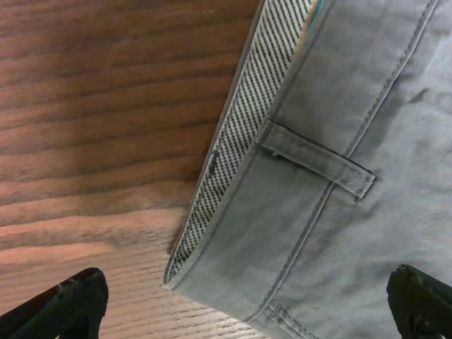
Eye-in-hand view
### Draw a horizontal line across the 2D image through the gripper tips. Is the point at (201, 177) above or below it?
The point at (201, 177) appears above the gripper tips in the 2D image.

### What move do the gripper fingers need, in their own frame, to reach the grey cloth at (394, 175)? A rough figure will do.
Approximately 7 cm to the right, 1 cm up and 6 cm forward.

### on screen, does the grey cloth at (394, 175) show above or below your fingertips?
The grey cloth at (394, 175) appears above the fingertips in the shot.

